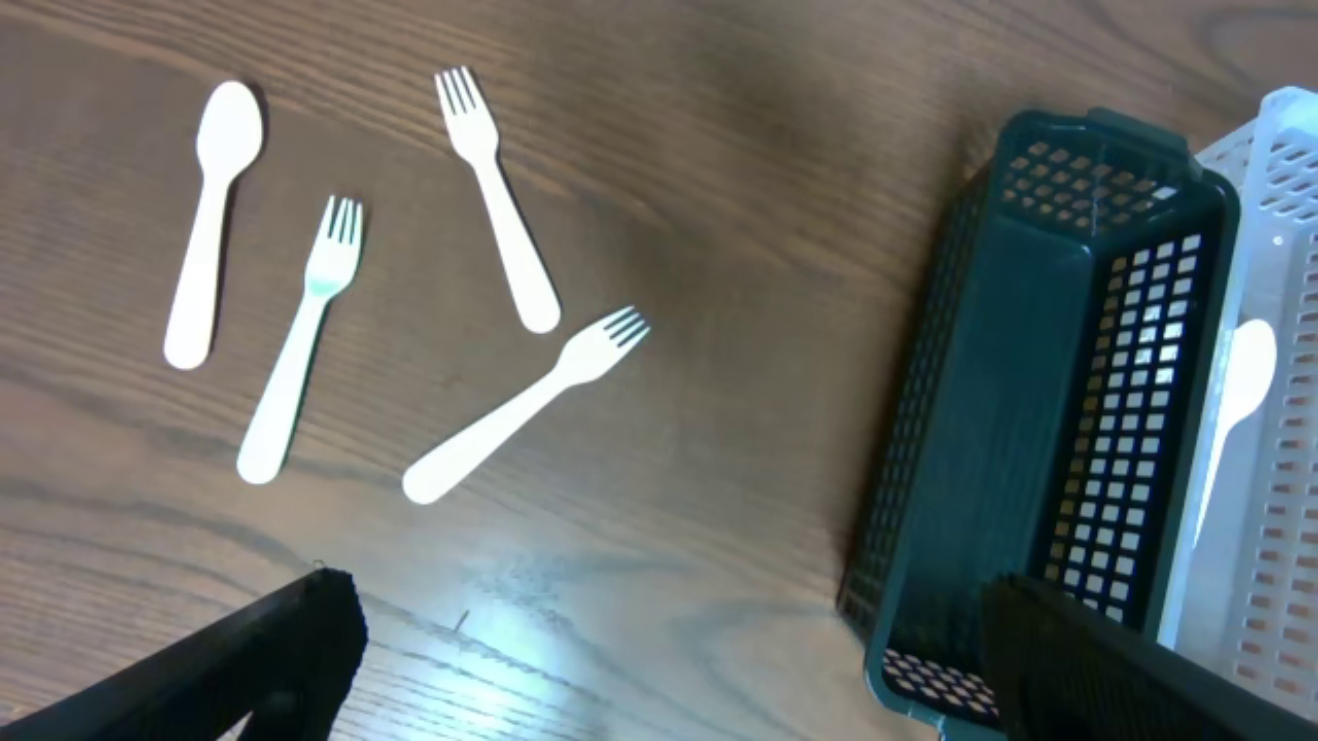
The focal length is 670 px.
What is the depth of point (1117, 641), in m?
0.07
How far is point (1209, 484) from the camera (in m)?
0.40
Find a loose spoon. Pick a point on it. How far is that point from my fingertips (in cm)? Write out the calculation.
Where the fingertips would meet: pixel (657, 608), depth ≈ 9.5 cm
Loose spoon: pixel (206, 227), depth ≈ 36.8 cm
Ahead = object depth - fingertip depth = 36.8 - 9.5 = 27.3 cm
Right of the fingertips ≈ -25.3 cm
Down from the fingertips ≈ -11.4 cm
Total distance = √(ahead² + right² + down²) = √(27.3² + (-25.3)² + (-11.4)²) = 38.9 cm
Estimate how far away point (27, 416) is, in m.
0.35
